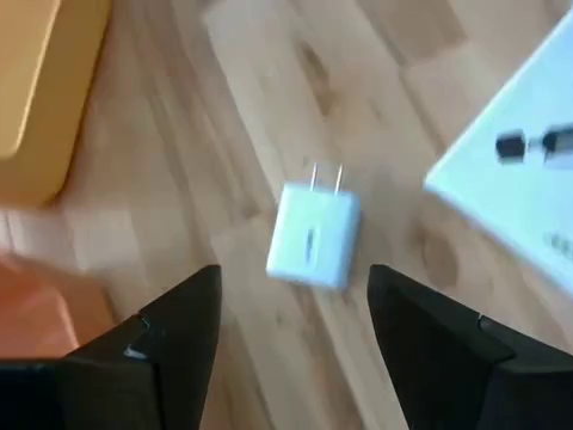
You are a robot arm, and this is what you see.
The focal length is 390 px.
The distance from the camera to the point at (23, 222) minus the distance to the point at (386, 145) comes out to 40mm.
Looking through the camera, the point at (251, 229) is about 216mm away.
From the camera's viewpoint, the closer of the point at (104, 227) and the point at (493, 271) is the point at (493, 271).
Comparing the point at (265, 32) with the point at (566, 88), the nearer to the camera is the point at (566, 88).
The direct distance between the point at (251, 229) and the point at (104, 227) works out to 96mm.
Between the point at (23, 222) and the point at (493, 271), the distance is 283mm.
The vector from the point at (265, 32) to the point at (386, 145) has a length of 104mm.
